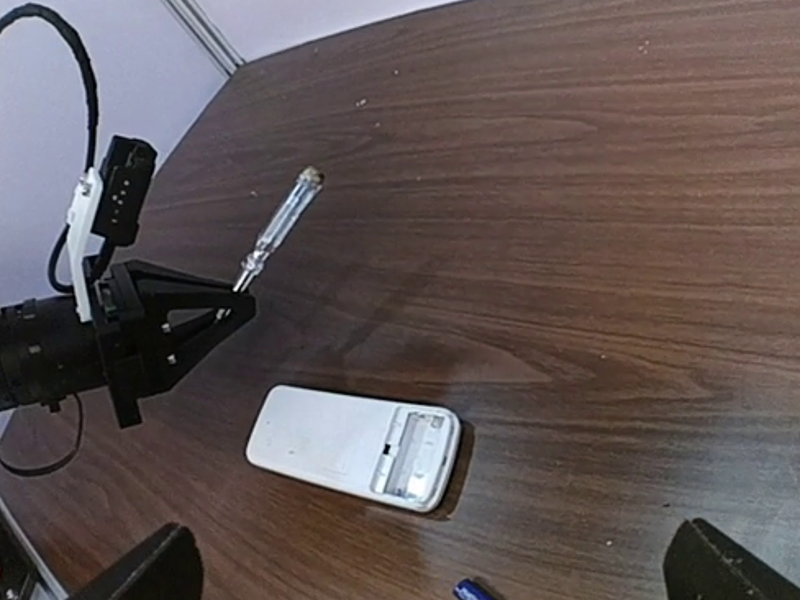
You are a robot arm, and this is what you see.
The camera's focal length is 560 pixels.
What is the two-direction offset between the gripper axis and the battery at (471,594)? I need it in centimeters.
Right 1.8 centimeters and down 13.4 centimeters
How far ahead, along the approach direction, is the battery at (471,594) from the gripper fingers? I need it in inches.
3.1 inches
